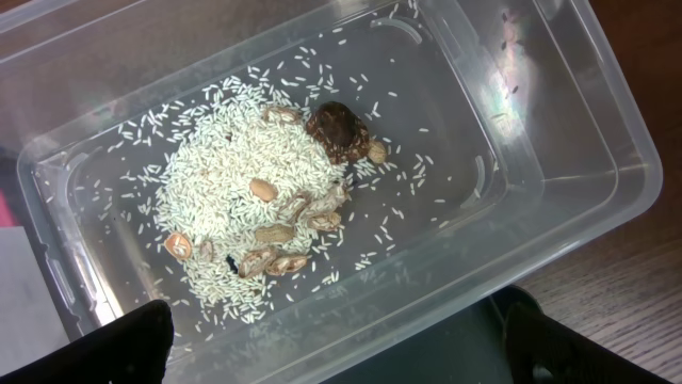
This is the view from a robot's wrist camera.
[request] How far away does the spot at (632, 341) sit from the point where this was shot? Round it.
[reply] roughly 24 cm
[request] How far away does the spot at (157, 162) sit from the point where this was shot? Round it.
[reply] roughly 23 cm
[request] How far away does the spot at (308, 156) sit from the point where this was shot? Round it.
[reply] roughly 23 cm
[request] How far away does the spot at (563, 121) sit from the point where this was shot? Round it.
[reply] roughly 19 cm
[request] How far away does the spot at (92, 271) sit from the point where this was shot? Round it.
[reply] roughly 23 cm
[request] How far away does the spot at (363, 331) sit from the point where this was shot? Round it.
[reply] roughly 15 cm
